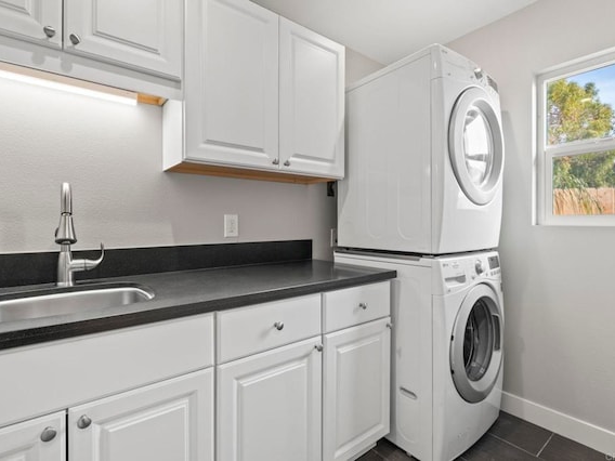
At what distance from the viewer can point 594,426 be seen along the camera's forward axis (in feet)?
6.02

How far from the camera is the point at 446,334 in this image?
1.60 m

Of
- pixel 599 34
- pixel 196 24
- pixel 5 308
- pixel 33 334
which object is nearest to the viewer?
pixel 33 334

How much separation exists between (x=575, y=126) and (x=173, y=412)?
248 cm

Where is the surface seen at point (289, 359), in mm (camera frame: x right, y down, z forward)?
(-74, 518, 1325)

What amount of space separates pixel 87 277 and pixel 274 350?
880 millimetres

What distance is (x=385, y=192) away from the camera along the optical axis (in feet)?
5.98

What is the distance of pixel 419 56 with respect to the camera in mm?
1640

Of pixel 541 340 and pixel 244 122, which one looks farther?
pixel 541 340

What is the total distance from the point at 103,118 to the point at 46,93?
22 cm

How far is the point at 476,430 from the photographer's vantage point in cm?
179

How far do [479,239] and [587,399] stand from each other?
1053 millimetres

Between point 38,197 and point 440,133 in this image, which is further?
point 440,133

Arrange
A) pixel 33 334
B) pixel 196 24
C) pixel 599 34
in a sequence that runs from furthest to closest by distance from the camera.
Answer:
pixel 599 34 > pixel 196 24 > pixel 33 334

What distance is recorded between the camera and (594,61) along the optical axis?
1.89 meters

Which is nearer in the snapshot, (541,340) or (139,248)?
(139,248)

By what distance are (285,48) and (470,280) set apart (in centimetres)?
151

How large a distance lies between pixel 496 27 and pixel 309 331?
227 cm

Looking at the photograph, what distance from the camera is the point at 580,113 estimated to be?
6.46 ft

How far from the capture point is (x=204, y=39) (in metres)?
1.41

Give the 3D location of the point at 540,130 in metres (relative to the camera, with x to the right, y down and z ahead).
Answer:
(1.41, -0.61, 2.08)

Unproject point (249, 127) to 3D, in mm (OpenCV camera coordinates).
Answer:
(-276, -488, 1552)

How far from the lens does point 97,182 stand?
144 cm
